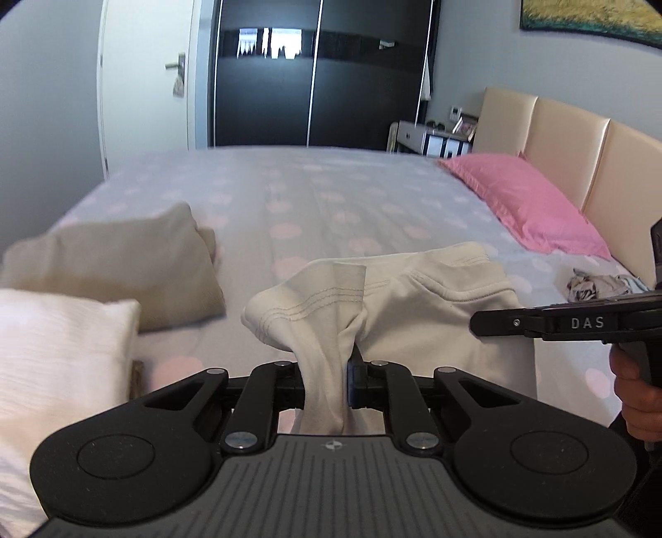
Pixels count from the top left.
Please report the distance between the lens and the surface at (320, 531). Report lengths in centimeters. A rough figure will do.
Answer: The depth is 4 centimeters.
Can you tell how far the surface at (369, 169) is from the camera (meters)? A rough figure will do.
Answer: About 1.21 meters.
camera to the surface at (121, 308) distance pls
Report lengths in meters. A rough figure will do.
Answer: I'd estimate 0.28 meters.
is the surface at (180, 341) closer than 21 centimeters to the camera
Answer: no
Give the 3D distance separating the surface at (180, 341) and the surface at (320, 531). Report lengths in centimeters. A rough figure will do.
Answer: My estimate is 40 centimeters.
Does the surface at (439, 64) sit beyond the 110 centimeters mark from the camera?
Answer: yes
